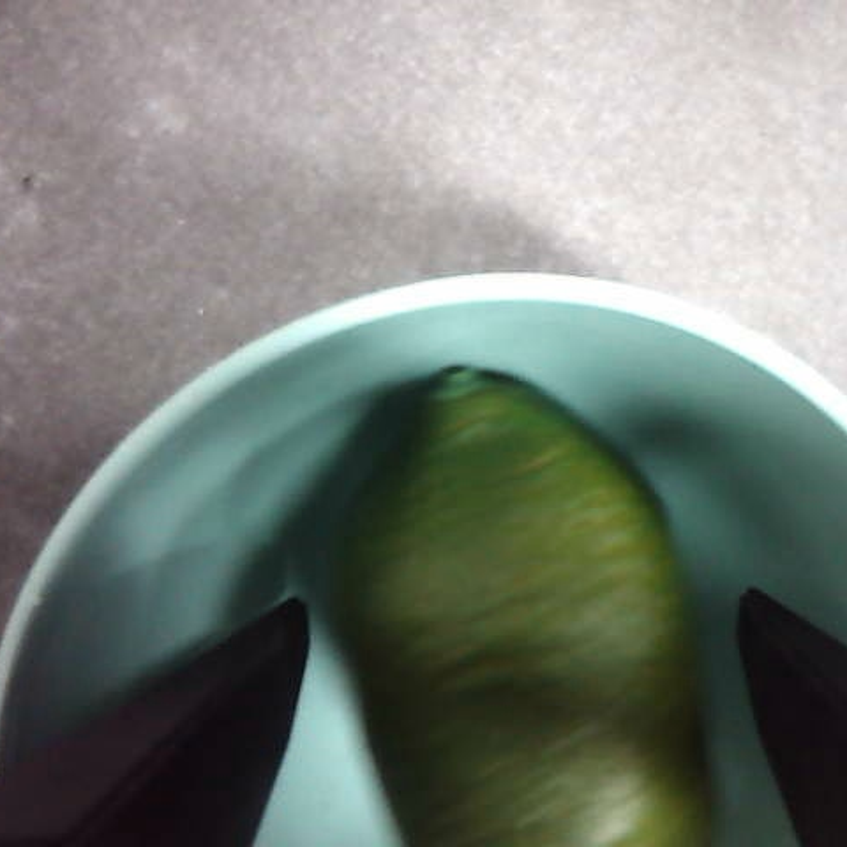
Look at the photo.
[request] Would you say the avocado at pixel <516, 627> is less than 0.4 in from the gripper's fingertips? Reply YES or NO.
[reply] NO
